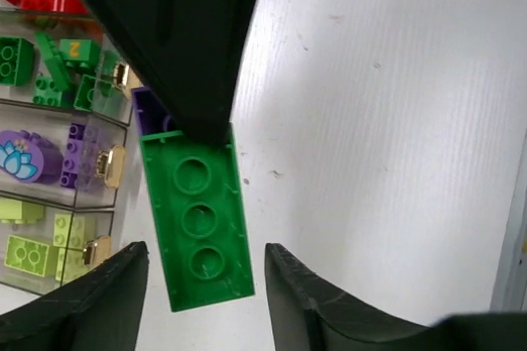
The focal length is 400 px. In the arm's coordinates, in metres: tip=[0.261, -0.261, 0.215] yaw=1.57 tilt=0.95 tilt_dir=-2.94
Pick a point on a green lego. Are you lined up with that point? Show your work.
Green lego: pixel (191, 178)
Where the gripper would land if lowered vertically: (203, 251)
Error right in the image ≈ 0.001 m
Error up in the image ≈ 0.026 m
Image right, in the arm's axes = (cos(yaw), sin(yaw)) = (cos(1.57), sin(1.57)) = (0.001, 1.000)
Image up, in the arm's axes = (-sin(yaw), cos(yaw)) = (-1.000, 0.001)
Move = error right × image right + error up × image up = 0.001 × (0.001, 1.000) + 0.026 × (-1.000, 0.001) = (-0.026, 0.001) m
Goal = tip + move = (0.261, -0.261) + (-0.026, 0.001) = (0.235, -0.260) m
Distance to move = √((-0.026)² + 0.001²) = 0.026 m
Lined up (within 0.02 m)? 0.026 ≥ 0.02, so no
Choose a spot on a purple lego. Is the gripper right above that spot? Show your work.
Purple lego: pixel (24, 154)
Where the gripper would land if lowered vertically: (203, 251)
Error right in the image ≈ -0.229 m
Error up in the image ≈ 0.076 m
Image right, in the arm's axes = (cos(yaw), sin(yaw)) = (cos(1.57), sin(1.57)) = (0.001, 1.000)
Image up, in the arm's axes = (-sin(yaw), cos(yaw)) = (-1.000, 0.001)
Move = error right × image right + error up × image up = -0.229 × (0.001, 1.000) + 0.076 × (-1.000, 0.001) = (-0.076, -0.229) m
Goal = tip + move = (0.261, -0.261) + (-0.076, -0.229) = (0.185, -0.490) m
Distance to move = √((-0.076)² + (-0.229)²) = 0.241 m
Lined up (within 0.02 m)? 0.241 ≥ 0.02, so no
